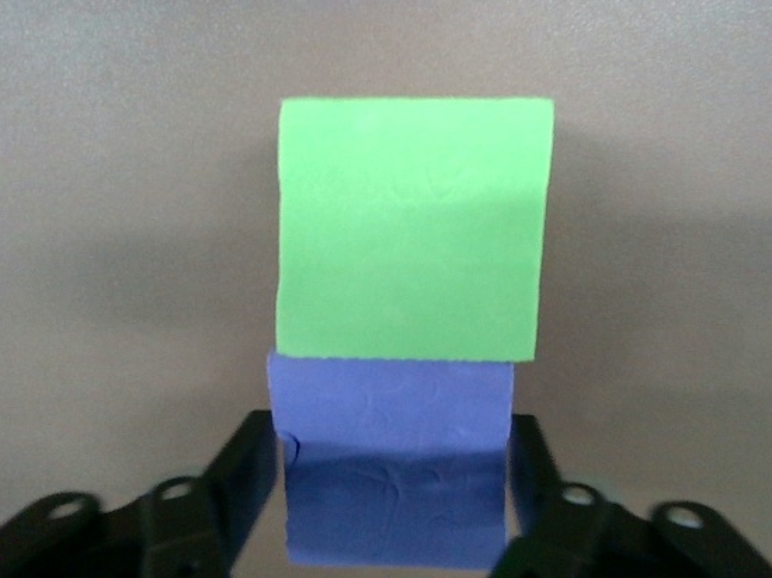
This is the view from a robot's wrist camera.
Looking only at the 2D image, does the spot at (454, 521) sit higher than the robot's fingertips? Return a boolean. False.
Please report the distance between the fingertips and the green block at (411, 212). 8.5 centimeters.
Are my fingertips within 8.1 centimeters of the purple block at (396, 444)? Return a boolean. True
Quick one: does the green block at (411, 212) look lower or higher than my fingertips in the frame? Higher.
